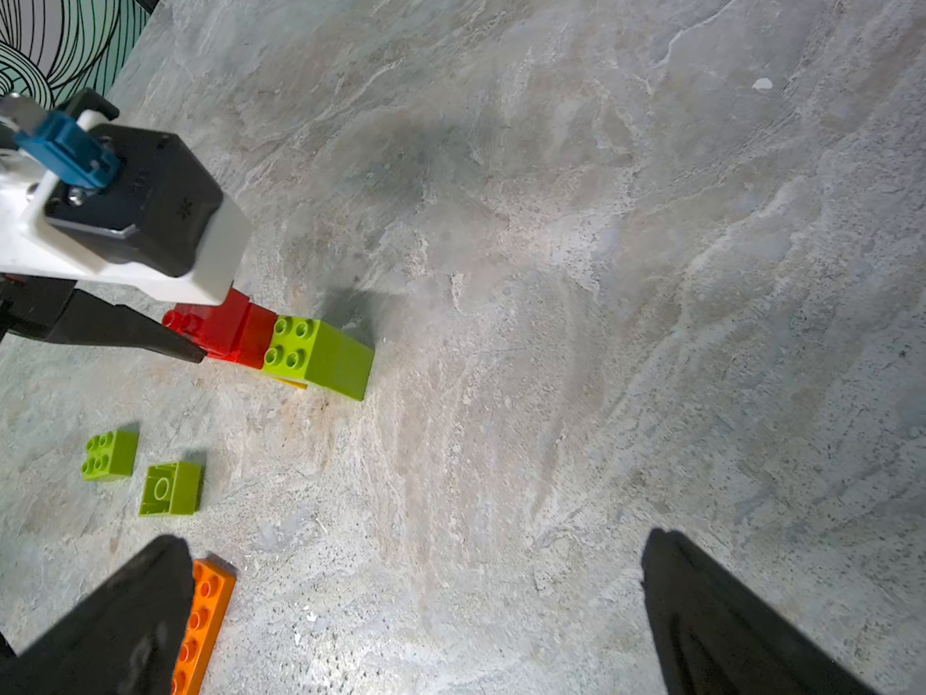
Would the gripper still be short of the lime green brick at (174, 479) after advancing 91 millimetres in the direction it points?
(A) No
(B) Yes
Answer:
(B)
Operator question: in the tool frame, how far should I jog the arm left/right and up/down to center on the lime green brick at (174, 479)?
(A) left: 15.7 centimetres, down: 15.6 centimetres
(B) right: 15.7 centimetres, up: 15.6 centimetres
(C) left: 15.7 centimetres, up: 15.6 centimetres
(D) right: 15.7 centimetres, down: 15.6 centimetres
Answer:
(A)
